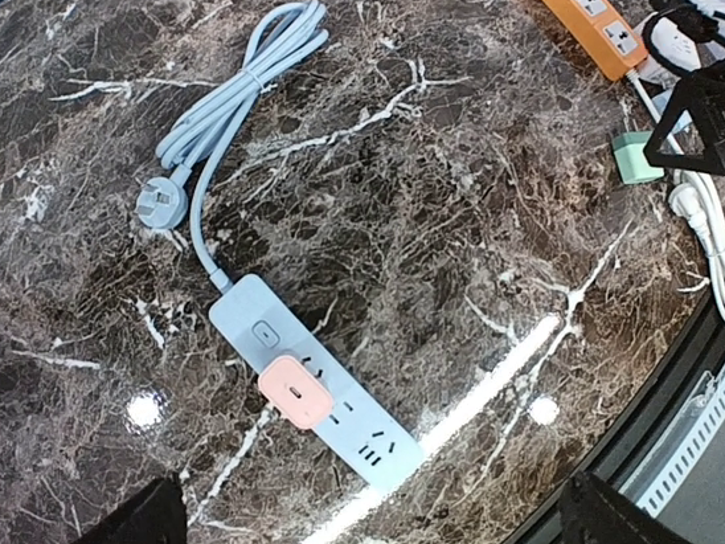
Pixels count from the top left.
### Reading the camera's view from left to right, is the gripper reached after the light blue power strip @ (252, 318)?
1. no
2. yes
2. yes

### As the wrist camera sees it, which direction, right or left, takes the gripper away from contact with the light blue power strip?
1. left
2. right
2. right

